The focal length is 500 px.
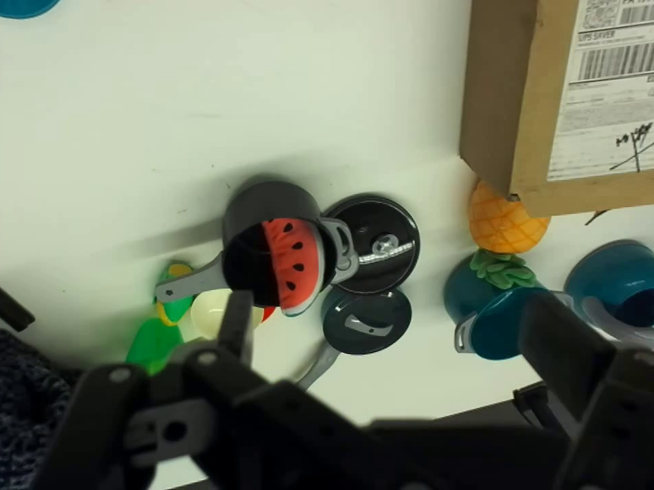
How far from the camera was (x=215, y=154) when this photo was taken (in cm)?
49.0

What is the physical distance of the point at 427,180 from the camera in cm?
56.6

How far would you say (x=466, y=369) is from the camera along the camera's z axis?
2.523 feet

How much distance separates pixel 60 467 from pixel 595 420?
9.2 cm

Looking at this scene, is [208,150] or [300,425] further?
[208,150]

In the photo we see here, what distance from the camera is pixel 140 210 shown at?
1.654 ft

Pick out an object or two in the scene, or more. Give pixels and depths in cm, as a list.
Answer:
- teal pot (494, 329): 61.0 cm
- cardboard box (558, 109): 42.6 cm
- kettle (620, 272): 66.3 cm
- pineapple plushie (501, 224): 53.3 cm

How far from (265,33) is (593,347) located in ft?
1.302

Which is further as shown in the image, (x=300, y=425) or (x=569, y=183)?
(x=569, y=183)

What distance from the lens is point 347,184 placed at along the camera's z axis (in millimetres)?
545

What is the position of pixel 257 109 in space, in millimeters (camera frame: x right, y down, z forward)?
(-67, -130, 476)

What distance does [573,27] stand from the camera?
0.388 m

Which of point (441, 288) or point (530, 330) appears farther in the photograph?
point (441, 288)

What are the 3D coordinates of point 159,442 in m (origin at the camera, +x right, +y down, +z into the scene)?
(-0.038, 0.045, 0.111)

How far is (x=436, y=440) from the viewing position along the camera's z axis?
0.307 ft

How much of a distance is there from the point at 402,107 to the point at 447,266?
226mm

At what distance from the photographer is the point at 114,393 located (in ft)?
0.324

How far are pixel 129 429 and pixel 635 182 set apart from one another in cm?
50.2
